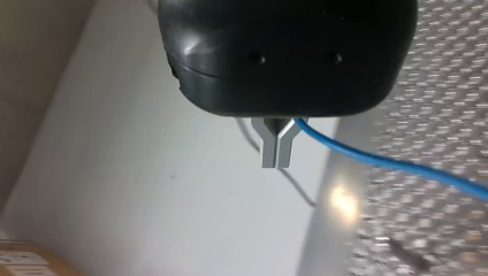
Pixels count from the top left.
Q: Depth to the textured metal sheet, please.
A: About 371 mm.
